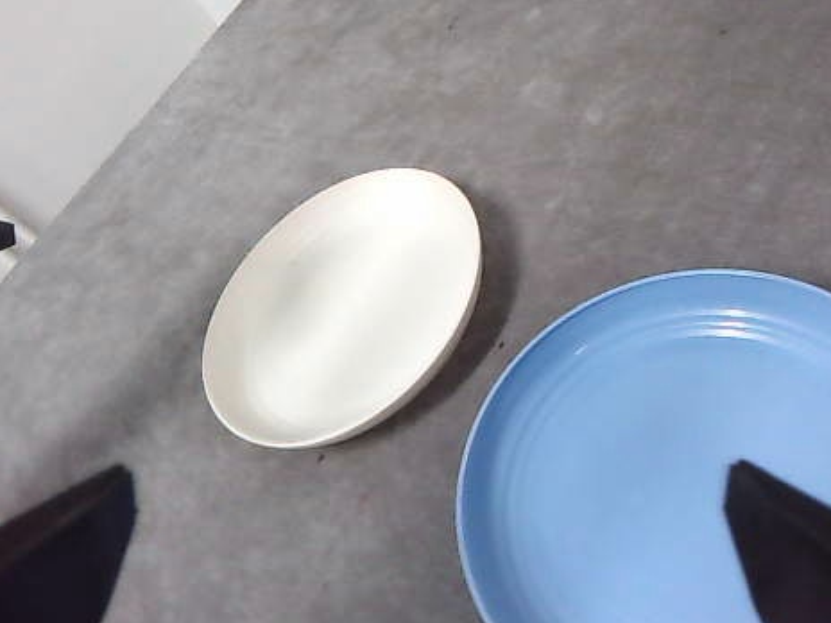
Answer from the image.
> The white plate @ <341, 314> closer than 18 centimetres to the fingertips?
No
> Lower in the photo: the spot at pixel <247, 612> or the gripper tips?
The spot at pixel <247, 612>
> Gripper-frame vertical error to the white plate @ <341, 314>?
Down by 12.7 centimetres
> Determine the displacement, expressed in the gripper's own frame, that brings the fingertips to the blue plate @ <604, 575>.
Right by 7.2 centimetres; down by 16.0 centimetres; forward by 16.9 centimetres
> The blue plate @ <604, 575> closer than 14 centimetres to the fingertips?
No
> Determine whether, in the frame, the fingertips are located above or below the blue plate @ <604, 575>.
Above
